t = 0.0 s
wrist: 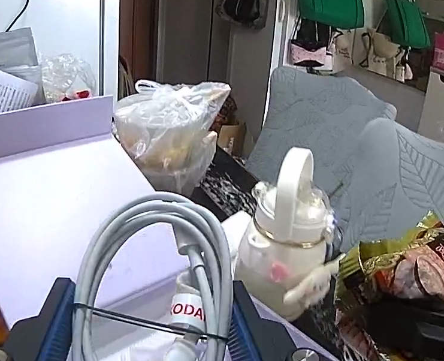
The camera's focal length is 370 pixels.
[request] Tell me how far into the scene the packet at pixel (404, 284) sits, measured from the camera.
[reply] 114 millimetres
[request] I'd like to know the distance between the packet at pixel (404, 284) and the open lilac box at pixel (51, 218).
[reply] 342 millimetres
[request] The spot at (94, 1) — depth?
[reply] 877 millimetres
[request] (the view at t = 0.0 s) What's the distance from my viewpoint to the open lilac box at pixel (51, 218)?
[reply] 354 millimetres
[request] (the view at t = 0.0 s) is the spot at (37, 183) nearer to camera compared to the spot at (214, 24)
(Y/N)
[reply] Y
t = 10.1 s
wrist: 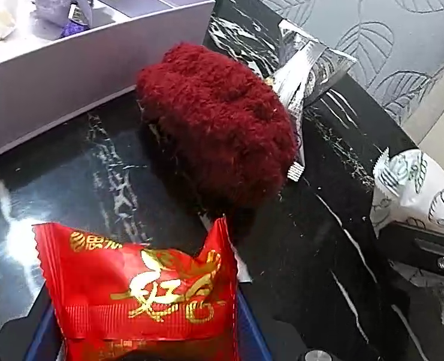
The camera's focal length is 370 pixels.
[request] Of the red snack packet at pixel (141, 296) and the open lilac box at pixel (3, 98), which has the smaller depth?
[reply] The red snack packet
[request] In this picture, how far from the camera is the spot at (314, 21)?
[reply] 489 millimetres
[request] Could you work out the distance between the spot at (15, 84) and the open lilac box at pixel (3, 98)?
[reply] 10 millimetres
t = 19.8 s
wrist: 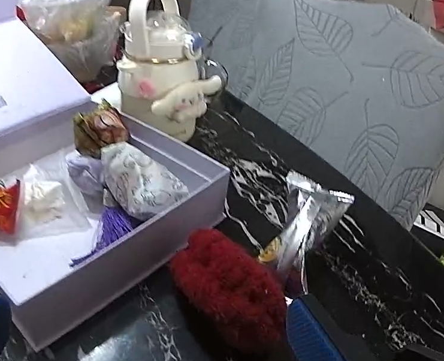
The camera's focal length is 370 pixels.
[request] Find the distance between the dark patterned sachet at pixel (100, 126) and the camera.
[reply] 353 millimetres
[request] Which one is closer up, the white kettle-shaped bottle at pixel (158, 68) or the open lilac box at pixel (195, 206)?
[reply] The open lilac box
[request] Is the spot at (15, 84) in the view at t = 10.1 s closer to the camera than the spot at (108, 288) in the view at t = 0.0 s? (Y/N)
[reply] Y
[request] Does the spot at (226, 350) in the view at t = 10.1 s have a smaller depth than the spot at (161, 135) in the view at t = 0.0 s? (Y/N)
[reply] Y
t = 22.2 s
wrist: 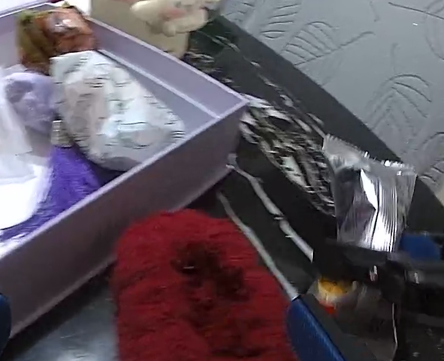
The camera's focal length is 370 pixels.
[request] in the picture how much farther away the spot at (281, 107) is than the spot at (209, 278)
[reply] 198 millimetres
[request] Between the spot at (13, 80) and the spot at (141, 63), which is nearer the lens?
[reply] The spot at (13, 80)
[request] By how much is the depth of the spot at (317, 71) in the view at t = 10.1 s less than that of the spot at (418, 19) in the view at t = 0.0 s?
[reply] 1903 millimetres
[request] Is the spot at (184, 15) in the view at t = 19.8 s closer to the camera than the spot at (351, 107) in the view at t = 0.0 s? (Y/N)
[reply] N
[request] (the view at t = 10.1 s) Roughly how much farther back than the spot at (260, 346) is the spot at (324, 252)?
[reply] 123 millimetres
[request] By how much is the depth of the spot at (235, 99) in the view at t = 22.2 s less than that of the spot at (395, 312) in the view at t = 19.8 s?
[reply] 73 millimetres
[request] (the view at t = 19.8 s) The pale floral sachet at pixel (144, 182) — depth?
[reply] 303 millimetres
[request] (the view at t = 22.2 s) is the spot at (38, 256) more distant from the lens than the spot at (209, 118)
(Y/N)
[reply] N
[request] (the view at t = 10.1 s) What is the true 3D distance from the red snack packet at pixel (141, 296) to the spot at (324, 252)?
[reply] 145 millimetres
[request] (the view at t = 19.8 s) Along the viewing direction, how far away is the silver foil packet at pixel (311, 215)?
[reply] 299 millimetres
